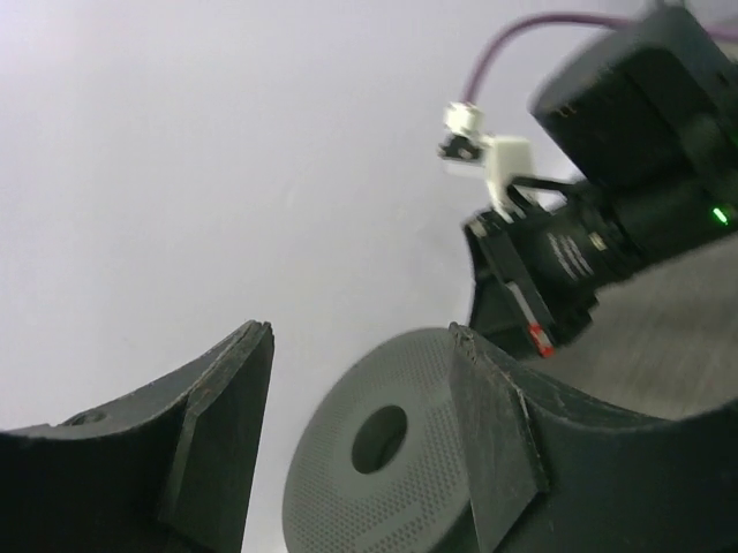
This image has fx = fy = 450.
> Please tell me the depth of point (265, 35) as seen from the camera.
about 37.5 centimetres
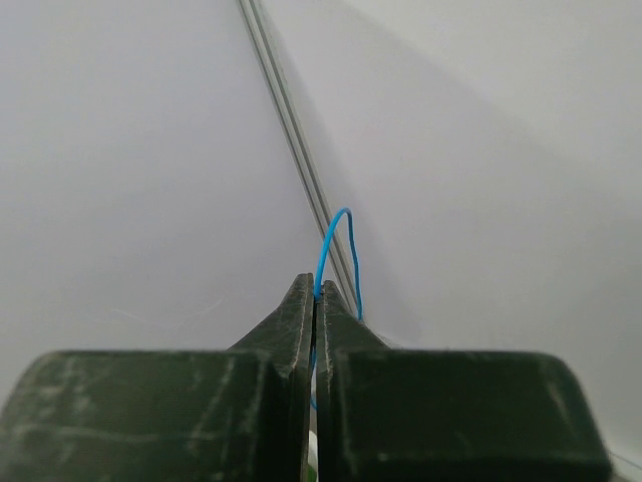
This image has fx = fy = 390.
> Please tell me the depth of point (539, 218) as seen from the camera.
about 51.4 centimetres
